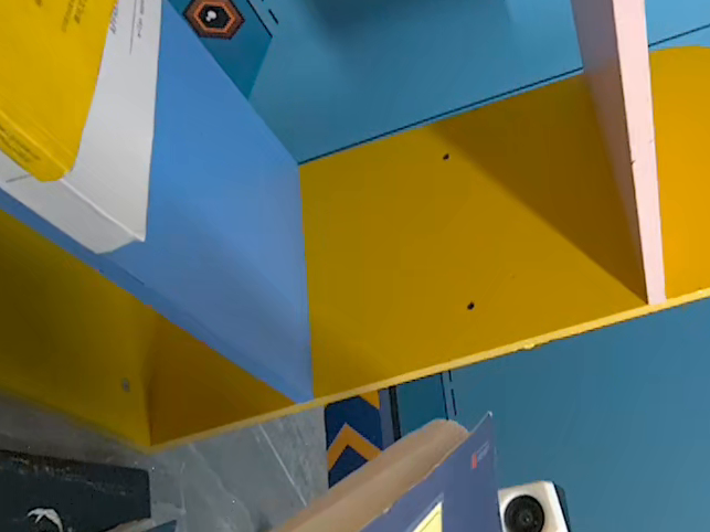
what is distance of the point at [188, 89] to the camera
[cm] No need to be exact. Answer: Depth: 52 centimetres.
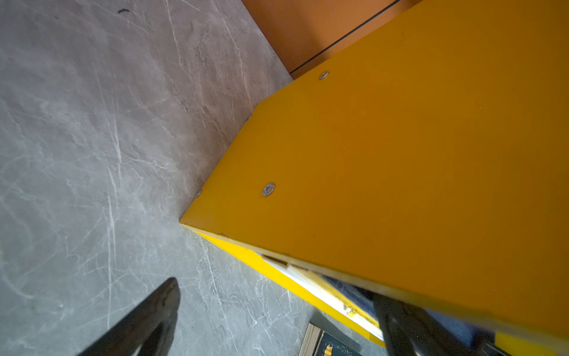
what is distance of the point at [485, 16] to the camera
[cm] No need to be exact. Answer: Depth: 10 centimetres.
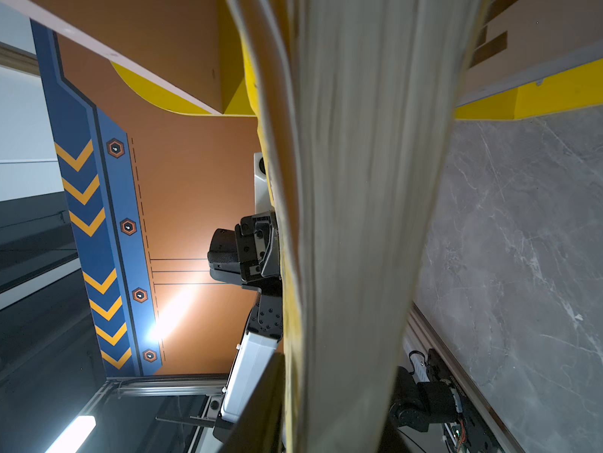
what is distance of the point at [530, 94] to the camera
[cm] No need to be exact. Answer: Depth: 30 centimetres.
